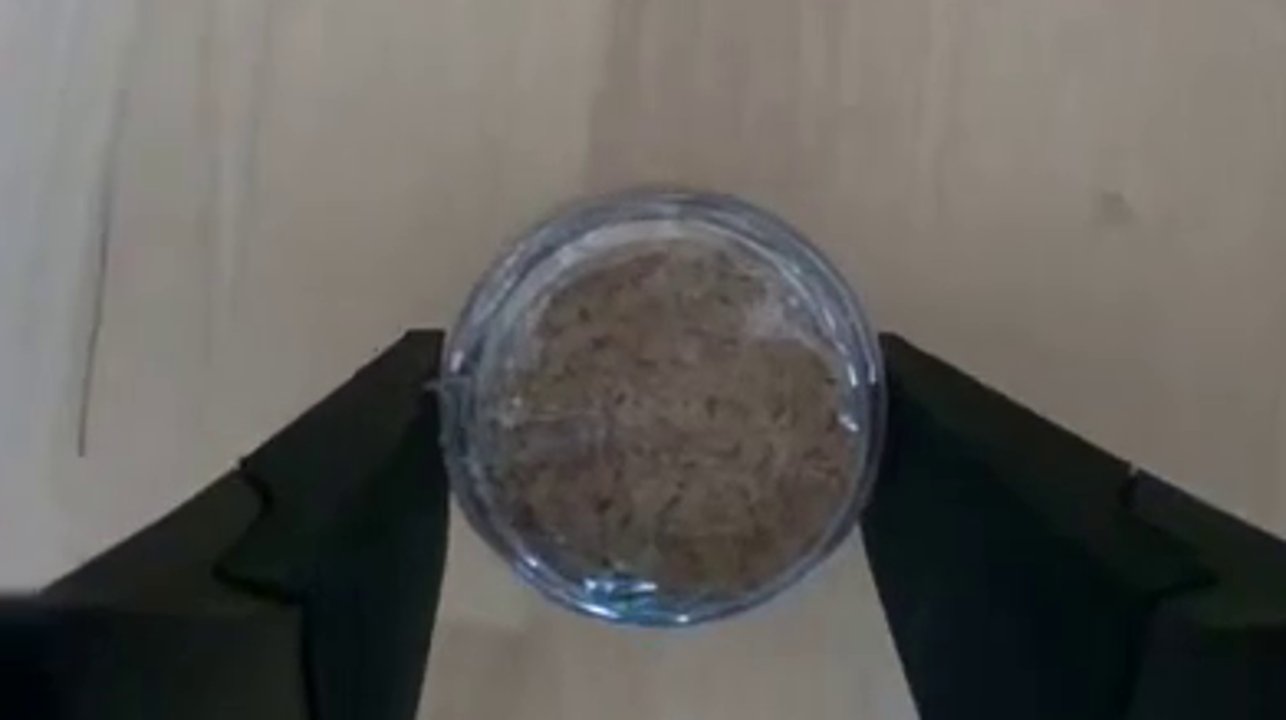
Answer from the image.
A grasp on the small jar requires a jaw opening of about 3.7 cm.
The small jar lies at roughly 8.6 cm from the camera.
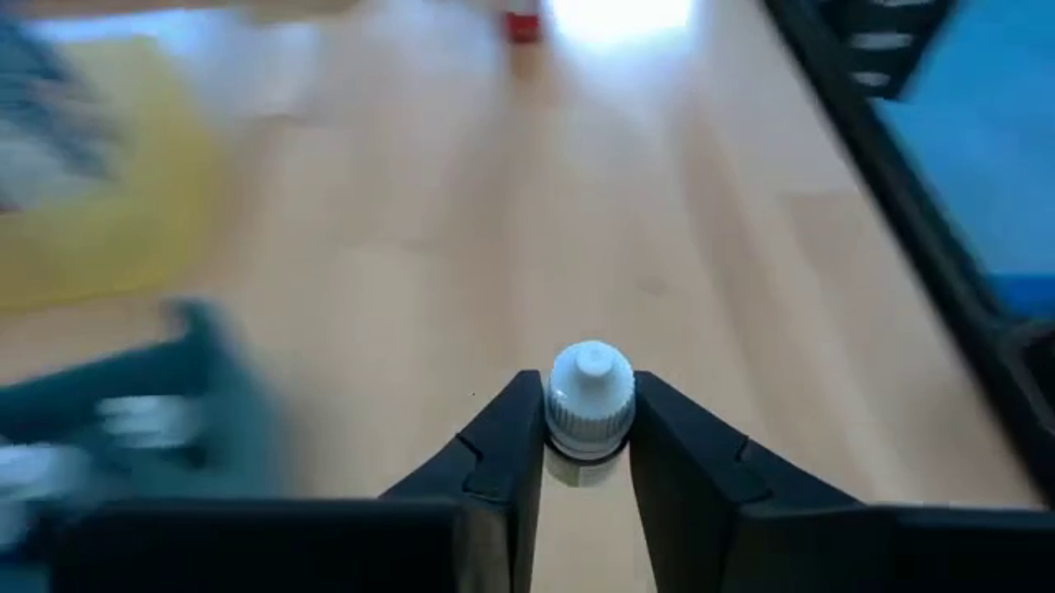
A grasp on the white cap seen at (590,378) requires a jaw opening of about 1.5 cm.
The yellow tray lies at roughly 24.9 cm from the camera.
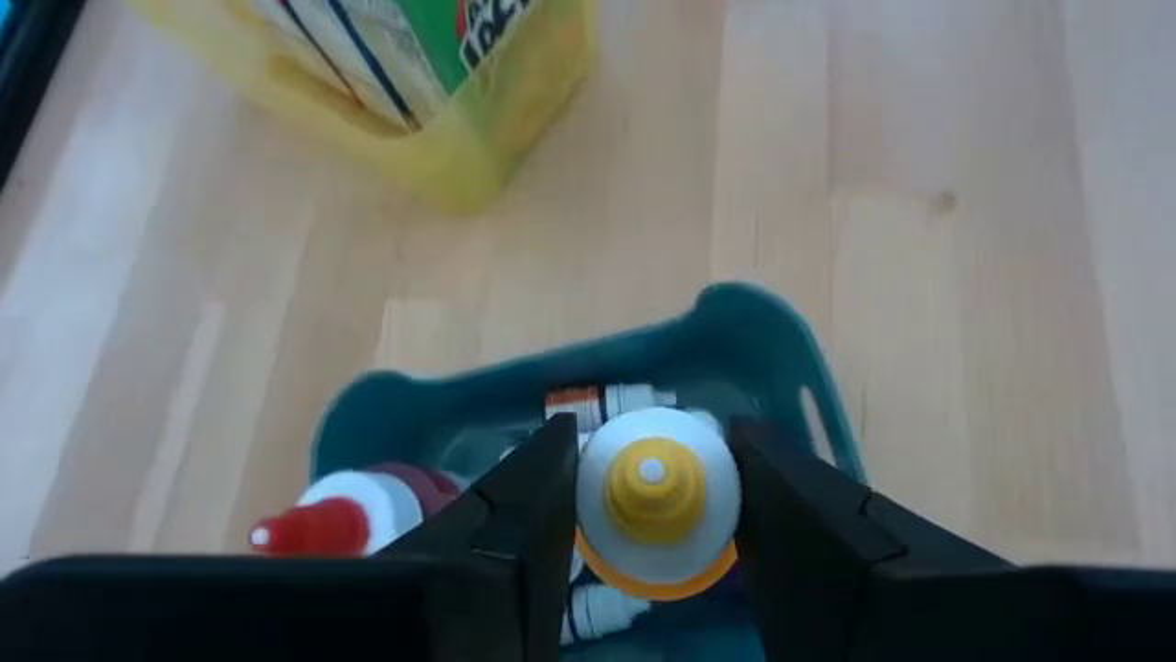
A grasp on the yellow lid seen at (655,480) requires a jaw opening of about 1.5 cm.
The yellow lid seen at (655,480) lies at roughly 8.6 cm from the camera.
